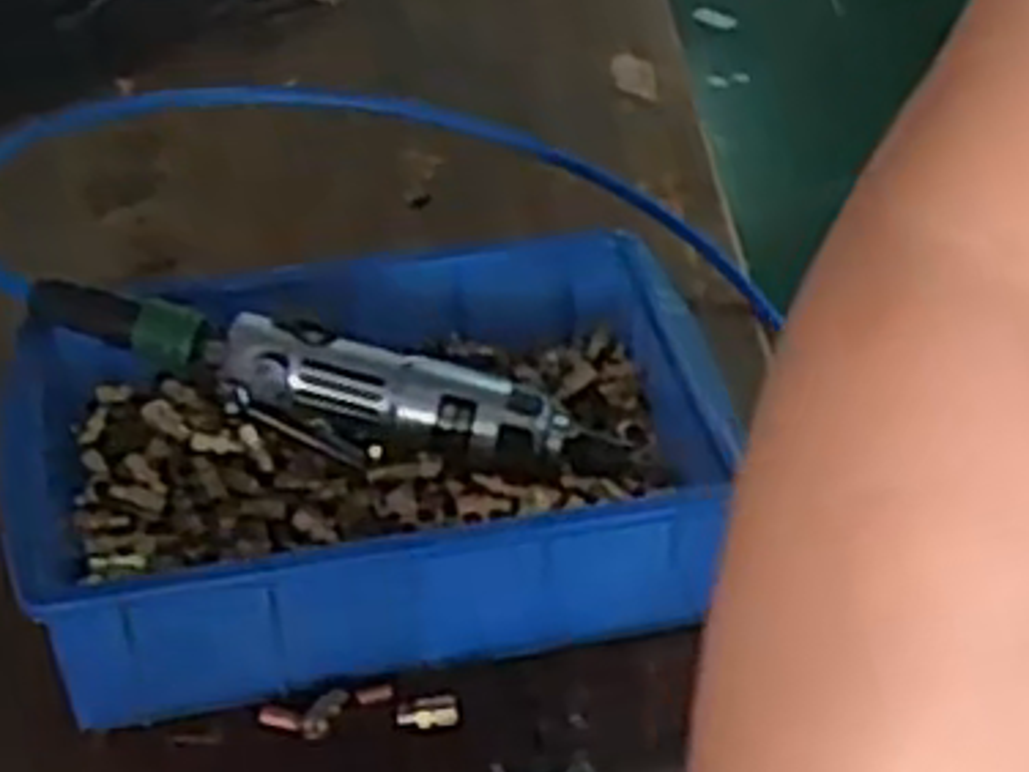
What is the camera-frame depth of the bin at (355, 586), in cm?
74.9
